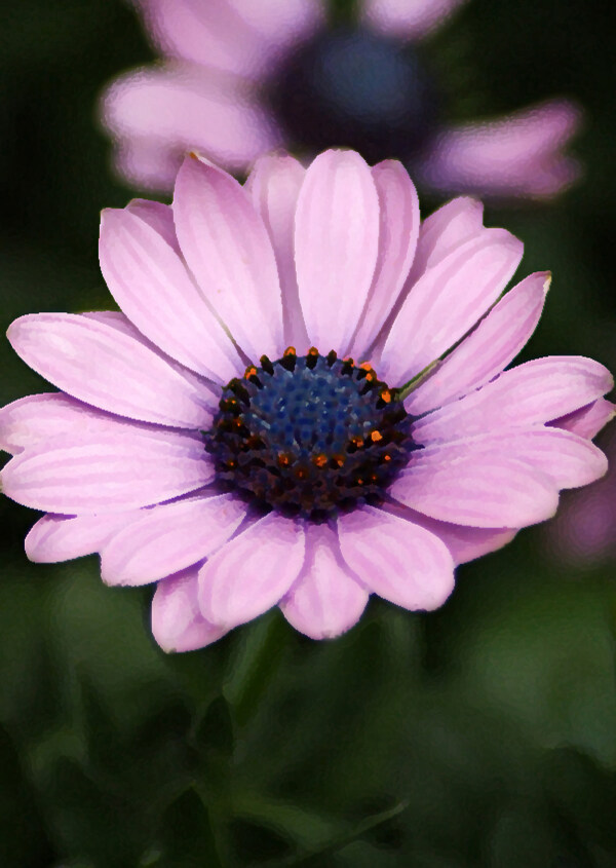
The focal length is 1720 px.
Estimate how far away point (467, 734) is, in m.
0.179
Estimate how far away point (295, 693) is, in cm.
17.5
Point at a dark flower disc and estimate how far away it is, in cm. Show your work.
Location: (310, 436)
Opposite edges: (205, 434), (409, 436)
Size in pixels = sqrt((409 - 205)^2 + (436 - 434)^2) = 204 px
Real size ≈ 1.8 cm
Distance from the camera = focal length * real size / size in pixels = 1720 * 1.8 / 204 = 15.2 cm
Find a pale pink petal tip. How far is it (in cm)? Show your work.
Location: (507, 153)
Opposite edges: (419, 172), (575, 133)
Size in pixels = sqrt((575 - 419)^2 + (172 - 133)^2) = 161 px
Real size ≈ 1.8 cm
Distance from the camera = focal length * real size / size in pixels = 1720 * 1.8 / 161 = 19.2 cm
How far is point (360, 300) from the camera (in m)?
0.156
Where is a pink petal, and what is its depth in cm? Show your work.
Location: (108, 369)
Opposite edges: (11, 324), (210, 418)
Size in pixels = sqrt((210 - 11)^2 + (418 - 324)^2) = 220 px
Real size ≈ 1.9 cm
Distance from the camera = focal length * real size / size in pixels = 1720 * 1.9 / 220 = 14.9 cm
